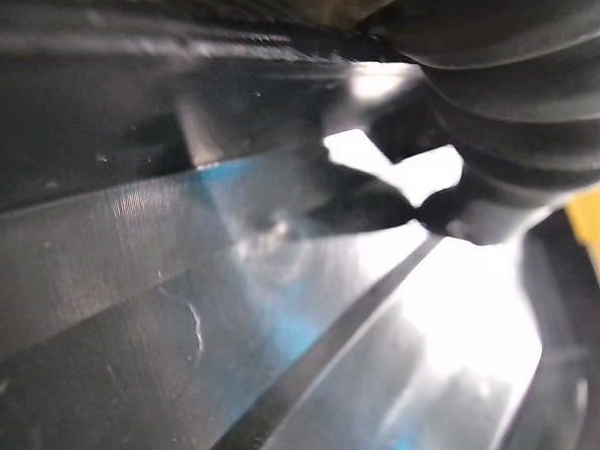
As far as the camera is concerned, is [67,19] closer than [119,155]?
Yes

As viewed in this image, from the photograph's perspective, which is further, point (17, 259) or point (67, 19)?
point (17, 259)

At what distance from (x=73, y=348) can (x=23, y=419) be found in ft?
0.05

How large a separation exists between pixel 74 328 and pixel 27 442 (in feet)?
0.08

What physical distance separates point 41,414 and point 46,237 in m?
0.04

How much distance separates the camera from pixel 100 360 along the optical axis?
0.07 m

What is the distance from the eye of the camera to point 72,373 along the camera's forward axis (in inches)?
2.62

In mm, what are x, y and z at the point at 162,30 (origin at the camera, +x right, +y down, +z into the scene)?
(-18, -25, 39)

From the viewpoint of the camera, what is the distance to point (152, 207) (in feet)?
0.26

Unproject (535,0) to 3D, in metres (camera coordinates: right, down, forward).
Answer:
(0.031, -0.030, 0.041)

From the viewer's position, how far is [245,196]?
3.71 inches

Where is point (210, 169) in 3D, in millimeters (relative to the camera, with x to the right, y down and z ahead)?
(-26, -16, 89)

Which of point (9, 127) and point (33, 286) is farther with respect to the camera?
point (33, 286)

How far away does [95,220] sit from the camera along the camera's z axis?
72 millimetres

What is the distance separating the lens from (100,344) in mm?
70

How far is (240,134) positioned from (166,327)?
0.05 metres

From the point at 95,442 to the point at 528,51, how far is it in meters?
0.12

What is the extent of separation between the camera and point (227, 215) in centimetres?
9.1

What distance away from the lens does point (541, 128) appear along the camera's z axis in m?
0.07

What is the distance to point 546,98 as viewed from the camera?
0.06 metres
